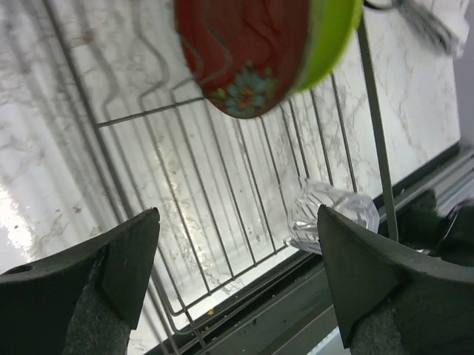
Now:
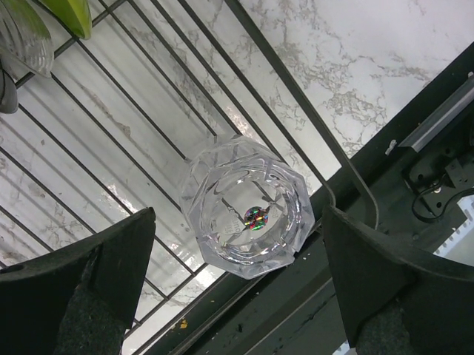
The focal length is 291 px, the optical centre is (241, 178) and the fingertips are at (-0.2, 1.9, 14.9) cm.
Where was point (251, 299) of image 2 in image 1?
[268, 300]
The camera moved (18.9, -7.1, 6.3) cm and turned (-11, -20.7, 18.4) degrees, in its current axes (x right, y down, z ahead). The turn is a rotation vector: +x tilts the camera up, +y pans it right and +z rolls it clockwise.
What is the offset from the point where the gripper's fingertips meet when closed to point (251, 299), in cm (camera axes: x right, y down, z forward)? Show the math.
Same point in image 1: (268, 300)
Lens distortion: small
Corrected for the turn = (268, 300) rotated by (11, 20.7, -18.4) degrees = (409, 217)
Parallax in x = 409 − 251 = 158 px
Pixels from centre = 409 − 241 = 168 px
Depth = (focal length × move right − pixels from centre × move ahead) ÷ parallax = (291 × 18.9 − 168 × 6.3) ÷ 158 = (5499.9 − 1058.4) ÷ 158 = 4441.5 ÷ 158 = 28.1 cm
Right of the camera = (x − centre x) × depth ÷ focal length = (251 − 241) × 28.1 ÷ 291 = 1.0 cm
Down from the camera = (y − centre y) × depth ÷ focal length = (299 − 178) × 28.1 ÷ 291 = 11.7 cm
Offset = (right, down, depth) − fingertips = (1.0, 11.7, 28.1) − (-0.2, 1.9, 14.9) = (1.2, 9.8, 13.2) cm
Would closing now pinch that exact spot? no
